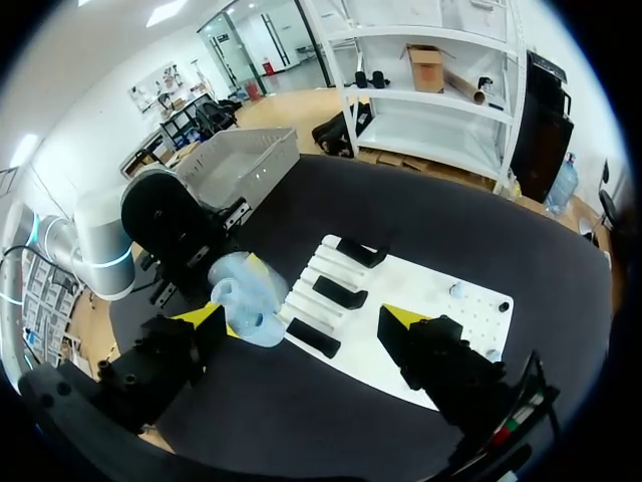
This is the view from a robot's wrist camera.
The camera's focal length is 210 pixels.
Estimate how far from the lens point <314, 252> is.
[A] 312 mm
[B] 558 mm
Answer: A
Is the separation between point <227, 388> and the camera under 400 mm?
[A] Yes
[B] No
Answer: A
Let me check the distance from point <167, 111> to point <474, 243>.
[A] 14766 mm
[B] 8310 mm
[C] 2632 mm
[D] 4676 mm
Answer: D
So how far away from us is point <226, 114> in this picture?
[A] 991 mm
[B] 3297 mm
[C] 2209 mm
[D] 1479 mm
Answer: C
which one closer to camera, point <223, 60> or point <474, 243>?
[A] point <223, 60>
[B] point <474, 243>
Answer: B
